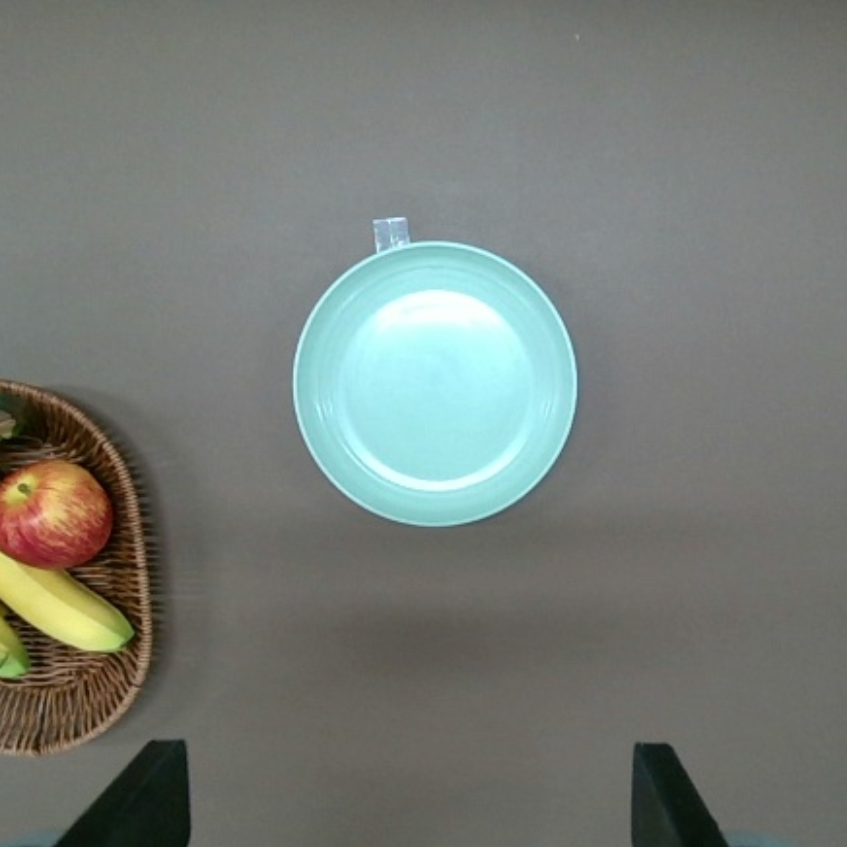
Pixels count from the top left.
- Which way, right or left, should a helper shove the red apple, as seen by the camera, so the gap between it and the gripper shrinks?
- Right.
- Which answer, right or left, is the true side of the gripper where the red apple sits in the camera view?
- Left.
